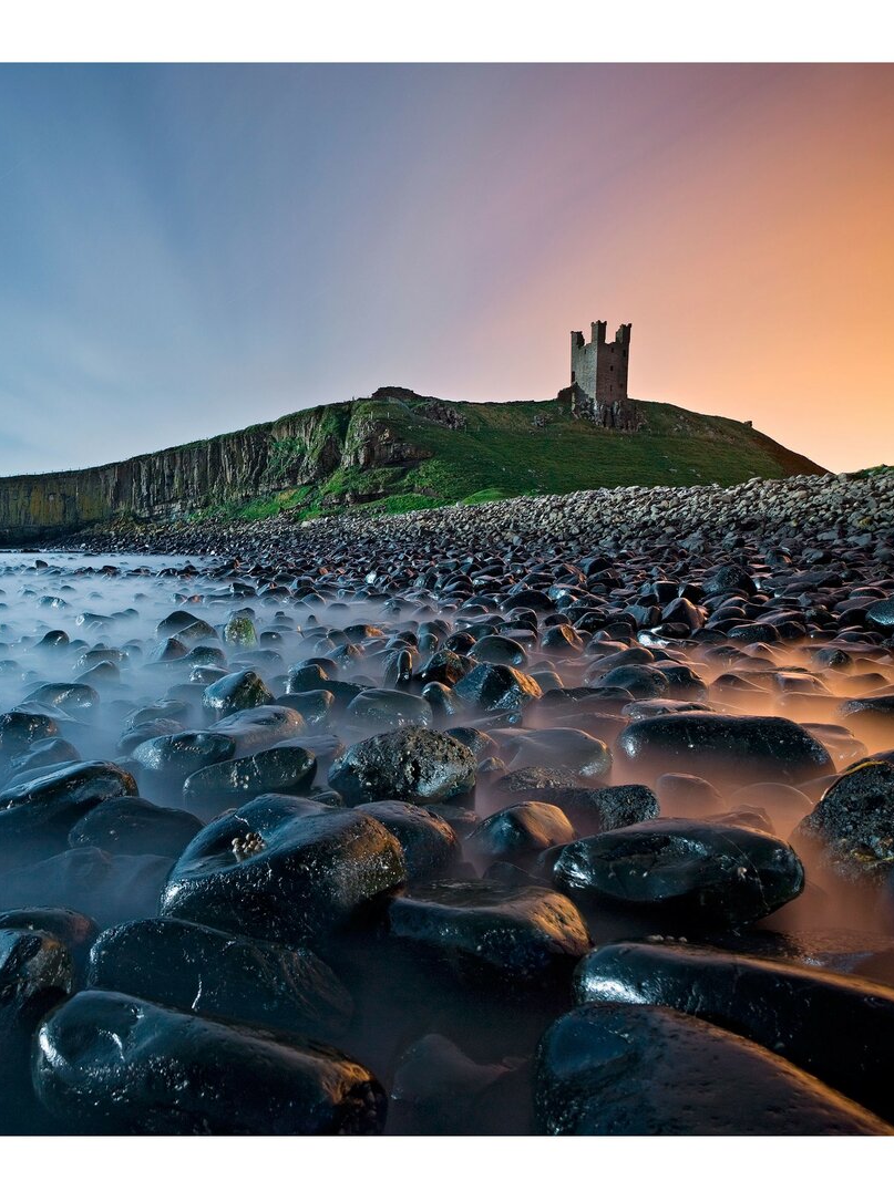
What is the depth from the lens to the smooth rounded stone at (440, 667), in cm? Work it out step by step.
Edge pixels: (417, 669), (471, 669)
Actual size across the line of sight ~ 30.9 cm
Size in pixels = 471 - 417 = 54 px
Focal length ~ 660 px
Depth = focal length * actual size / size in pixels = 660 * 30.9 / 54 = 377.7 cm
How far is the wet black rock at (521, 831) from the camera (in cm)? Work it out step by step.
Edge pixels: (472, 852), (565, 814)
Actual size across the line of sight ~ 29.2 cm
Size in pixels = sqrt((565 - 472)**2 + (852 - 814)**2) = 100 px
Depth = focal length * actual size / size in pixels = 660 * 29.2 / 100 = 192.7 cm
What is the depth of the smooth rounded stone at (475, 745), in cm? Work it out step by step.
Edge pixels: (444, 730), (497, 753)
Actual size across the line of sight ~ 23.3 cm
Size in pixels = sqrt((497 - 444)**2 + (753 - 730)**2) = 58 px
Depth = focal length * actual size / size in pixels = 660 * 23.3 / 58 = 265.1 cm
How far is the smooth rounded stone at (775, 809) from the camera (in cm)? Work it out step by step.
Edge pixels: (735, 791), (793, 830)
Actual size across the line of sight ~ 22.9 cm
Size in pixels = sqrt((793 - 735)**2 + (830 - 791)**2) = 70 px
Depth = focal length * actual size / size in pixels = 660 * 22.9 / 70 = 215.9 cm
